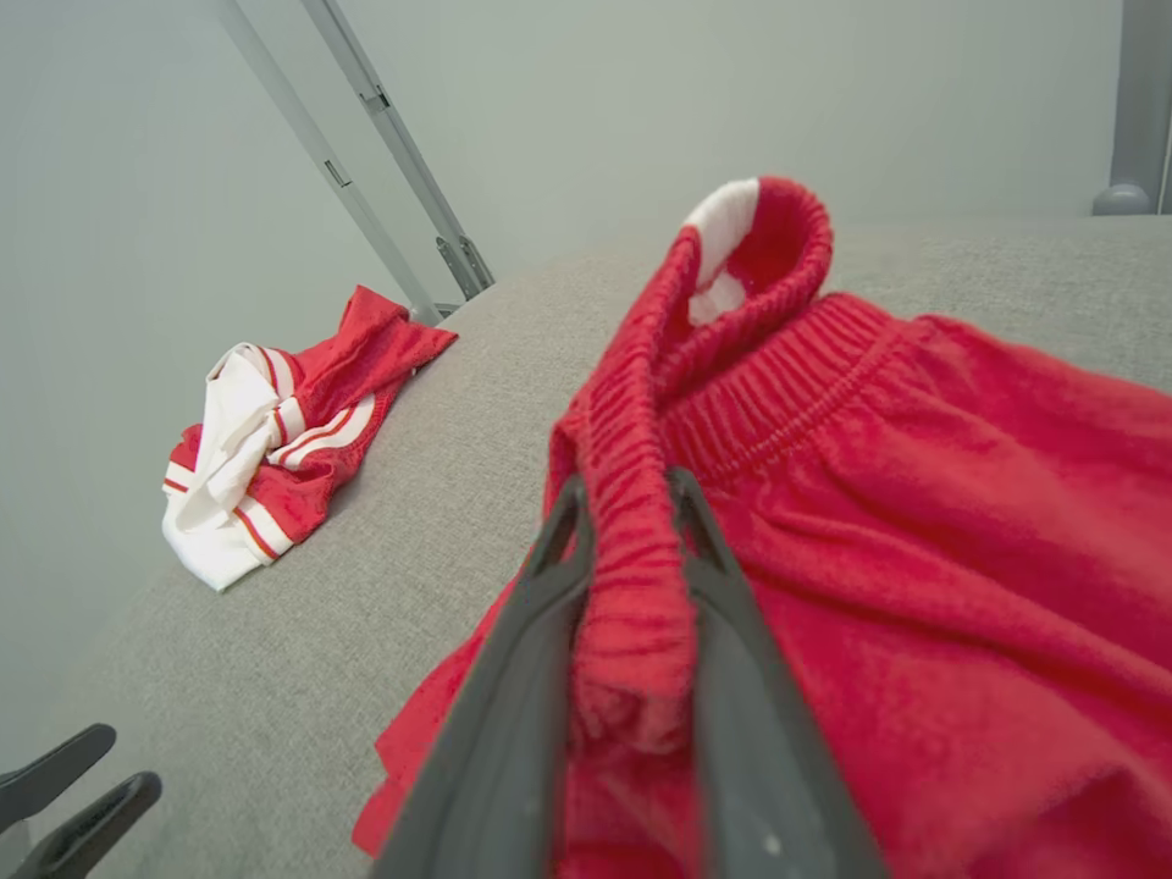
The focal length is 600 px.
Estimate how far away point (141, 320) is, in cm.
66.4
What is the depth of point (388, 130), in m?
1.003
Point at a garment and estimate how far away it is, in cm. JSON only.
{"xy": [263, 517], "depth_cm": 31.5}
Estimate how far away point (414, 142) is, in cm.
101.7
